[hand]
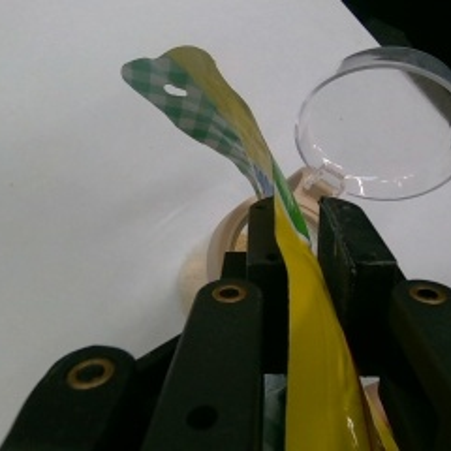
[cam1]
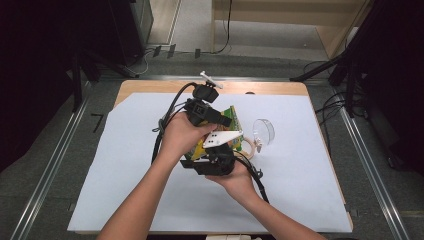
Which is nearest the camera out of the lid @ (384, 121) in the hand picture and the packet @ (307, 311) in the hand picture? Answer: The packet.
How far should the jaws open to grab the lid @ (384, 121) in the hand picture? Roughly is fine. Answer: 80 mm.
